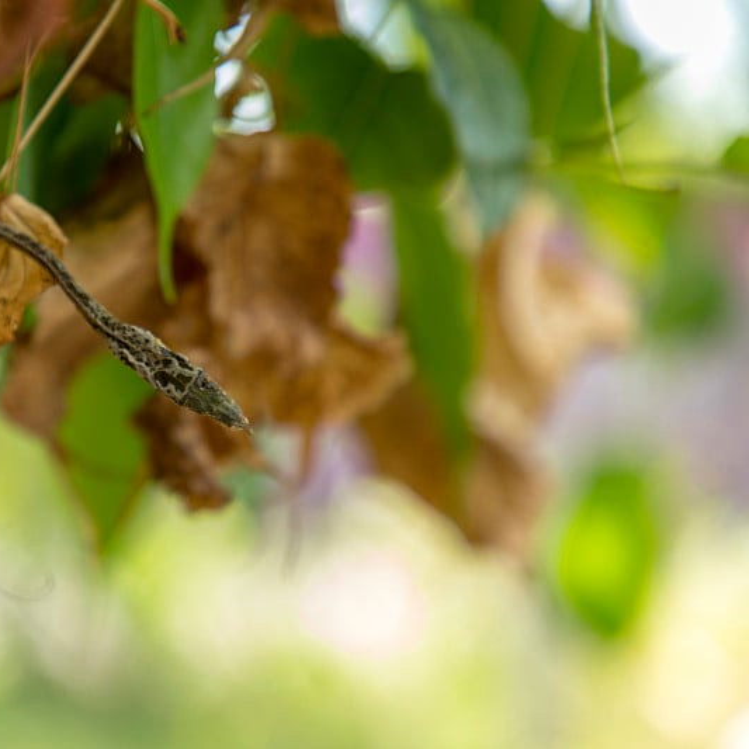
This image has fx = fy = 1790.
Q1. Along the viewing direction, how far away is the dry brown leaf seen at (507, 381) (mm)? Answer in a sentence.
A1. In this image, the depth of the dry brown leaf seen at (507, 381) is roughly 358 mm.

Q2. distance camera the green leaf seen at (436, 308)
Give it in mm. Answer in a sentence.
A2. The picture puts the green leaf seen at (436, 308) at a depth of 341 mm.

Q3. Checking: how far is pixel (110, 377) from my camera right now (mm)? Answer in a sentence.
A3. Judging by eye, pixel (110, 377) is 318 mm from the camera.

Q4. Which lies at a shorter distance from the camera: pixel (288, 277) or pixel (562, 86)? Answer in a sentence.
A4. In the depth comparison of pixel (288, 277) and pixel (562, 86), the closer one is pixel (288, 277).

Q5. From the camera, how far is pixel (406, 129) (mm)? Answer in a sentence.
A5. Pixel (406, 129) is at a depth of 319 mm.

